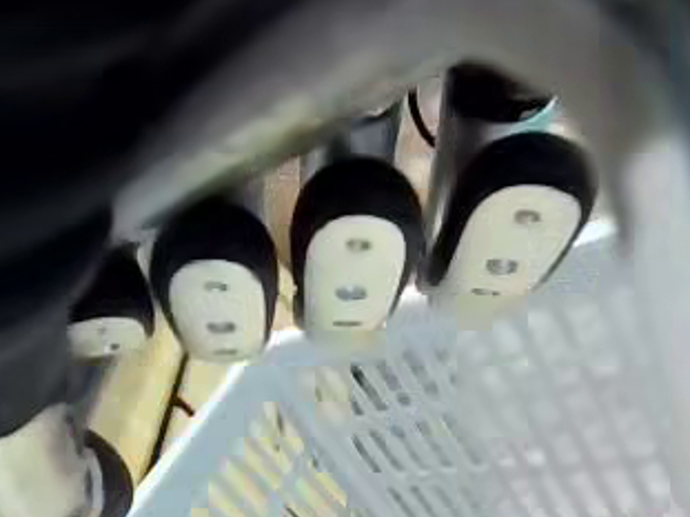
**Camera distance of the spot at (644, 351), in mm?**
roughly 244 millimeters

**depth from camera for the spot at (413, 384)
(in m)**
roughly 0.292 meters

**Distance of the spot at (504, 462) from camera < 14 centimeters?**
no

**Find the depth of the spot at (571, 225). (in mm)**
roughly 104 millimeters

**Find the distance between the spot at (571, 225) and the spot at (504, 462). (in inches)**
roughly 8.2 inches

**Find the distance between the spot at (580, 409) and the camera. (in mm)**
roughly 265 millimeters

